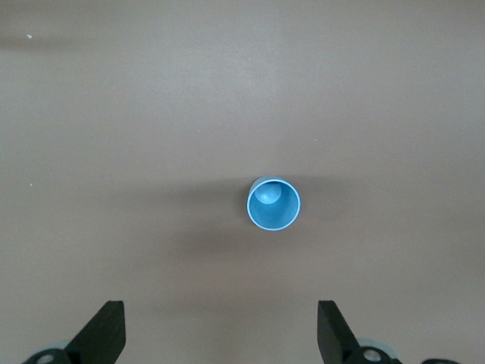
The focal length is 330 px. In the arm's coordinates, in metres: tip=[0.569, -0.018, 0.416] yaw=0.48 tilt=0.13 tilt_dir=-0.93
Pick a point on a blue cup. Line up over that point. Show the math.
Blue cup: pixel (272, 199)
Spot straight below the gripper: (231, 169)
Error right in the image ≈ 0.070 m
Error up in the image ≈ -0.053 m
Image right, in the arm's axes = (cos(yaw), sin(yaw)) = (cos(0.48), sin(0.48)) = (0.887, 0.462)
Image up, in the arm's axes = (-sin(yaw), cos(yaw)) = (-0.462, 0.887)
Move = error right × image right + error up × image up = 0.070 × (0.887, 0.462) + (-0.053) × (-0.462, 0.887) = (0.087, -0.015) m
Goal = tip + move = (0.569, -0.018) + (0.087, -0.015) = (0.656, -0.033) m
Distance to move = √(0.087² + (-0.015)²) = 0.088 m
Lined up to begin with (within 0.02 m)? 0.088 ≥ 0.02, so no
